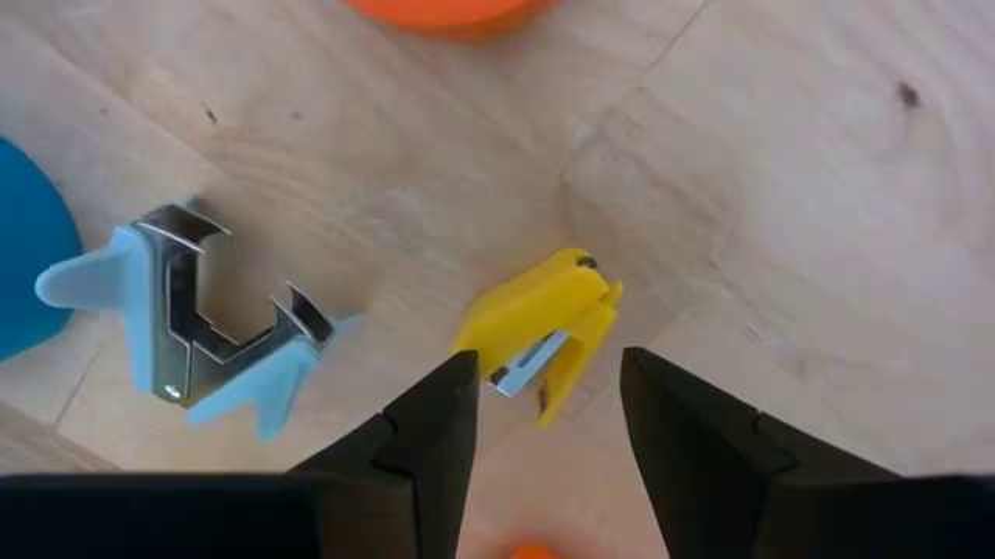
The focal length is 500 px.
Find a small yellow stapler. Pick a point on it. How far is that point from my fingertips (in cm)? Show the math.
Where the fingertips would meet: pixel (548, 366), depth ~ 10.9 cm
Small yellow stapler: pixel (540, 336), depth ~ 11.1 cm
Forward = object depth - fingertip depth = 11.1 - 10.9 = 0.2 cm
Right of the fingertips ~ -0.2 cm
Down from the fingertips ~ -0.6 cm
Distance = sqrt(forward**2 + right**2 + down**2) = sqrt(0.2**2 + (-0.2)**2 + (-0.6)**2) = 0.7 cm
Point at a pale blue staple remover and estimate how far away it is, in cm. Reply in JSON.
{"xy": [195, 317], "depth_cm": 11.4}
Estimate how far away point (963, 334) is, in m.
0.125
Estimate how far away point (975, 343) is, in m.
0.125
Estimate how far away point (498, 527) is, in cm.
15.1
